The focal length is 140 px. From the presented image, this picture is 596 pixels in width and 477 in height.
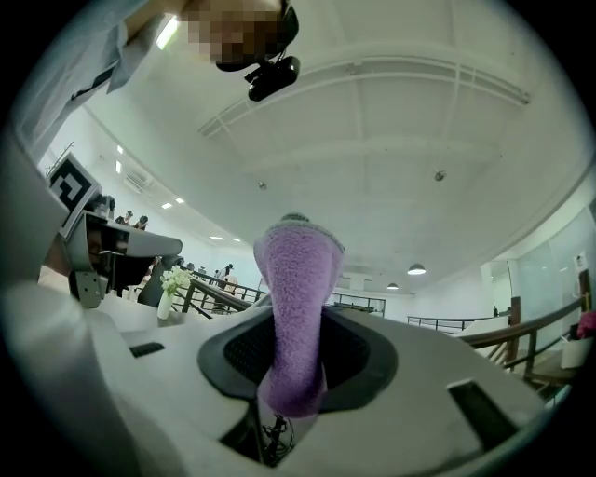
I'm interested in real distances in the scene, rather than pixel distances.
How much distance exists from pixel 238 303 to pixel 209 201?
2.76 m

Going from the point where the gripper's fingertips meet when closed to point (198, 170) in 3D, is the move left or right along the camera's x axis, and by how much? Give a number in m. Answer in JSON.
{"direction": "left", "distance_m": 2.043}

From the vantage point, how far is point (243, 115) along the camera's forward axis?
1.81m

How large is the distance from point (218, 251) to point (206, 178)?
541.1cm

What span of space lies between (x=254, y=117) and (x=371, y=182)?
100.89 inches

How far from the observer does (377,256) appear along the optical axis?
203.39 inches

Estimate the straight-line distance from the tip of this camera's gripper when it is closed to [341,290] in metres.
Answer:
7.07

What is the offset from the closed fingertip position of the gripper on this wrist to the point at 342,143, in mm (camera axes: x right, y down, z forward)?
(770, -1675, 2051)

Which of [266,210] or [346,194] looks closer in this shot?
[346,194]

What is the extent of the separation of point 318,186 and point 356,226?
5.733 feet

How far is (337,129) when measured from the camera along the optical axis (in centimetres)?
194.0

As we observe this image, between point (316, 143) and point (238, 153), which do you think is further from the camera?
point (238, 153)

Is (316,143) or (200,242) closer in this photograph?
(316,143)

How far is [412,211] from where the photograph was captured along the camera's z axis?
9.443ft

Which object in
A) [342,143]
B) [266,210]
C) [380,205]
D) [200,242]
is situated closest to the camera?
[342,143]

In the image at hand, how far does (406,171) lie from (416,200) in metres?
0.87

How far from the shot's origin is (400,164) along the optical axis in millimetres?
2100

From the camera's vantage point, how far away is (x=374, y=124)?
5.543 feet

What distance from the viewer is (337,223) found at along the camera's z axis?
4125 millimetres

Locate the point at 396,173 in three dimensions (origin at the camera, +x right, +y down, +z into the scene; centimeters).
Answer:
(190.2, -122.2, 229.7)

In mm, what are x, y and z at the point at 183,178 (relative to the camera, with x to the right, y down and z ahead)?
(-2245, -1133, 2191)

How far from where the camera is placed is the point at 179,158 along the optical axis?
198.9cm

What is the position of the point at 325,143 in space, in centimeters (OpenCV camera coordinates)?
(47.9, -165.7, 224.1)

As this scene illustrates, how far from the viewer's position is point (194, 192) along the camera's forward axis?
8.038 ft

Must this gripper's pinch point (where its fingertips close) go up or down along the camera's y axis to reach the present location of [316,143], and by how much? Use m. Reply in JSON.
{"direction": "up", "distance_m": 1.732}

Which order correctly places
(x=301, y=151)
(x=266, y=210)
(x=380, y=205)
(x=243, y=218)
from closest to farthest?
(x=301, y=151)
(x=380, y=205)
(x=243, y=218)
(x=266, y=210)

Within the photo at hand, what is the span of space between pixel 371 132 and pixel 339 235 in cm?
326.9
